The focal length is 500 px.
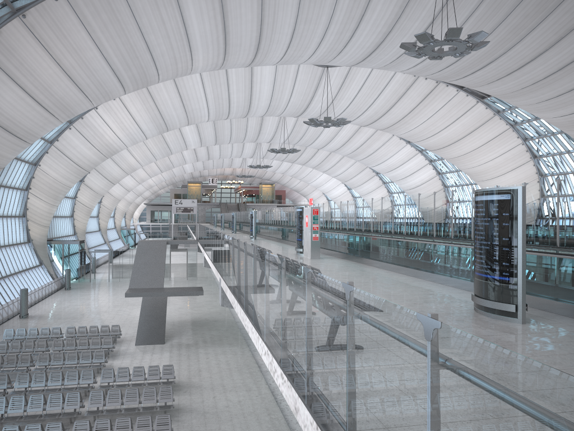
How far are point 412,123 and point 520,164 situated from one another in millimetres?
11758

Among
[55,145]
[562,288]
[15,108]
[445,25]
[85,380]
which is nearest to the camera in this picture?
[562,288]

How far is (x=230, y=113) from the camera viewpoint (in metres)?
47.5

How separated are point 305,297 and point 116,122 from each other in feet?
137

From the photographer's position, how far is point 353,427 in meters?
2.75

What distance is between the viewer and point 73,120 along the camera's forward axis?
39.7 m

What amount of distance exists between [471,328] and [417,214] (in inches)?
364

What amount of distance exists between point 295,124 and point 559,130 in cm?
3035

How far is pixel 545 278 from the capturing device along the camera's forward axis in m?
7.90

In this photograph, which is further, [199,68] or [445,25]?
[199,68]

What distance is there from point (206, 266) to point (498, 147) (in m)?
38.0

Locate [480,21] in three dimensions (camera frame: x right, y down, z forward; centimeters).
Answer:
(1100, -1103, 2824)

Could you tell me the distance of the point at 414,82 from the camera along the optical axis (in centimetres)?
4446

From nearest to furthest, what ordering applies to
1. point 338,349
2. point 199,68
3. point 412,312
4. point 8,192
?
point 412,312, point 338,349, point 199,68, point 8,192

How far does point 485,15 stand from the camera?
27.9m

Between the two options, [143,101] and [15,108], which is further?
[143,101]

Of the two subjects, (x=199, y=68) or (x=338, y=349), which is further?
(x=199, y=68)

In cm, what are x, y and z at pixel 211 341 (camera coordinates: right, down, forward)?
(-391, 652, 2576)

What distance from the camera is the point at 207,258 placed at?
19460mm

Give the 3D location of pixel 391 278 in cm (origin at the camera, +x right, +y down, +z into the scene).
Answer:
(249, 150, 1184)

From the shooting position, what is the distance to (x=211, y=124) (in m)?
60.7

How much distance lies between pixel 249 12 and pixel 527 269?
2173cm

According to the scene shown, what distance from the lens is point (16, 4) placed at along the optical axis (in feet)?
68.9
